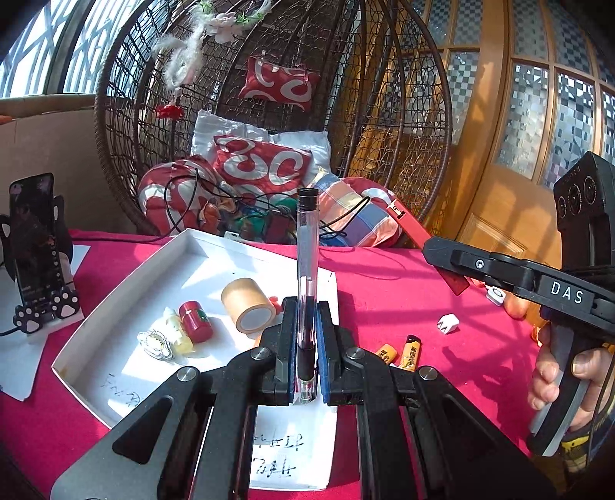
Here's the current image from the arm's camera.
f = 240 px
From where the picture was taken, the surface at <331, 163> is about 95 centimetres away.
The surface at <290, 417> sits 18 centimetres from the camera.
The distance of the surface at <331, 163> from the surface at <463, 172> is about 54 centimetres.
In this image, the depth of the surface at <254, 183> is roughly 77 centimetres.
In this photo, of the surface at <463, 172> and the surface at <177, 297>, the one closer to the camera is the surface at <177, 297>.
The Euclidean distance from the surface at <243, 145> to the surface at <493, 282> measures 82 centimetres.
